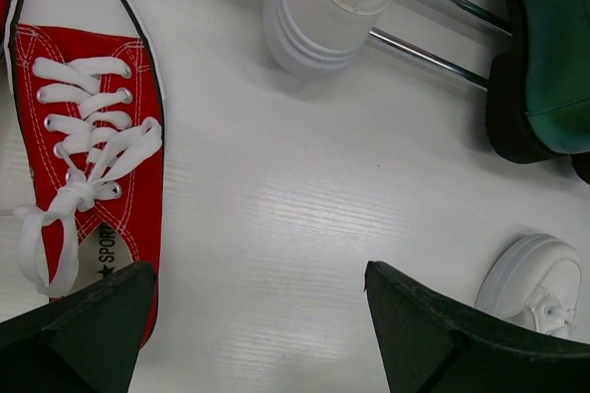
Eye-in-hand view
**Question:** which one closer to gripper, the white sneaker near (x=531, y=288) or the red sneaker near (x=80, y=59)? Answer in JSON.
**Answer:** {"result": "red sneaker"}

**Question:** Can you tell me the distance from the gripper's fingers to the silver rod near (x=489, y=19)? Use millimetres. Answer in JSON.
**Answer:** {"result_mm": 329}

